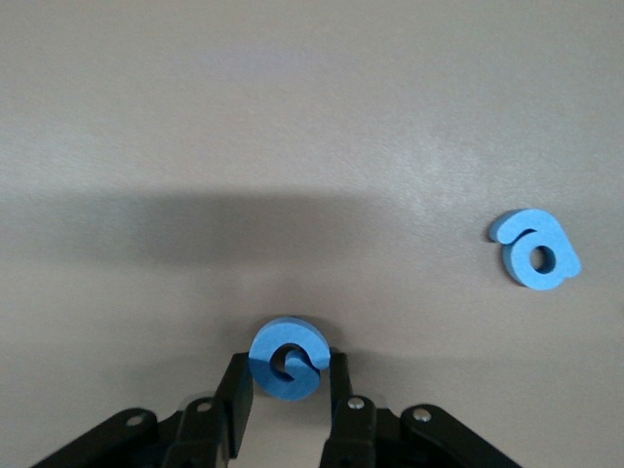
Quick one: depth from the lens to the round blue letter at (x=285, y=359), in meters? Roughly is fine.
0.16 m or so.

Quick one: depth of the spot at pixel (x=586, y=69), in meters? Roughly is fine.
0.15 m or so.

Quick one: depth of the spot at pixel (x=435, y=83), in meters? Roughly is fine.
0.15 m or so.

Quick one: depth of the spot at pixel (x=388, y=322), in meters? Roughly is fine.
0.16 m or so.

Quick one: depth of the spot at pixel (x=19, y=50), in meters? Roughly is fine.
0.15 m or so.

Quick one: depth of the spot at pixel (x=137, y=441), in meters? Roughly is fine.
0.10 m or so.

